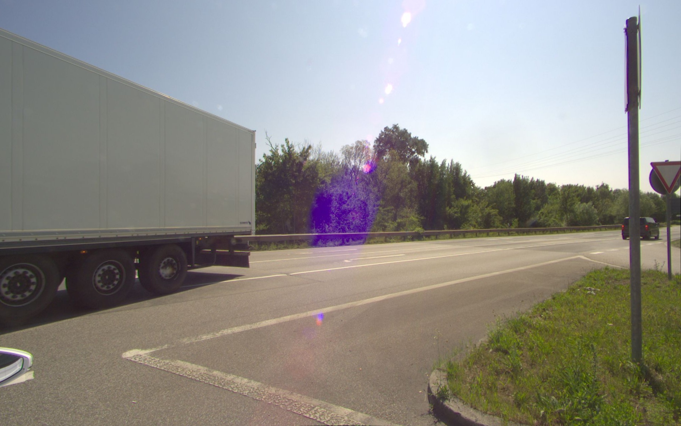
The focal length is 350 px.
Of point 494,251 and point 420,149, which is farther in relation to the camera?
point 420,149

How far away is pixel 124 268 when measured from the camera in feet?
21.2

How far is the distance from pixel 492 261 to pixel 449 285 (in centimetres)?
592

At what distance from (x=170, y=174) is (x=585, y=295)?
8.48 m

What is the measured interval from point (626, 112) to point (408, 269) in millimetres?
8321

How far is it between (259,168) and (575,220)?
57327 millimetres

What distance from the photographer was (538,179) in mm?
76111

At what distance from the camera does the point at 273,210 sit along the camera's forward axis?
76.6 feet

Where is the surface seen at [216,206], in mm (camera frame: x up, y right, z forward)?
(298, -3076, 8597)

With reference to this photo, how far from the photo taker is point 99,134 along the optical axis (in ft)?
19.6

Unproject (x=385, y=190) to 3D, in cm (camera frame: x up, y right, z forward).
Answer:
(456, 710, 5617)

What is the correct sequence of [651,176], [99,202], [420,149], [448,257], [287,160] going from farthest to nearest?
[420,149], [287,160], [448,257], [651,176], [99,202]

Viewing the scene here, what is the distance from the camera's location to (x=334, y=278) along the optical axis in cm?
938

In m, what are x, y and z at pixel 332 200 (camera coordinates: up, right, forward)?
(1.30, -0.61, 24.87)

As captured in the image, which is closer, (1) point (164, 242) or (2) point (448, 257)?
(1) point (164, 242)

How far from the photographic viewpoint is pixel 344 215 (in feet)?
104

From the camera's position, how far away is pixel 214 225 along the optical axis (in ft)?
28.0

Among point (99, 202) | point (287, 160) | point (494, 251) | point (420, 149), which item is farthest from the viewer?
point (420, 149)

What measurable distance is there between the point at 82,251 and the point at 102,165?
1.55 metres

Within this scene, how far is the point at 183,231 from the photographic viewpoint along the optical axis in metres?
7.64

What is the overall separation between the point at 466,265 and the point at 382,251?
19.8 ft

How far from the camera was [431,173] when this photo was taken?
172 ft

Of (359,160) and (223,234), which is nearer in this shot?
(223,234)
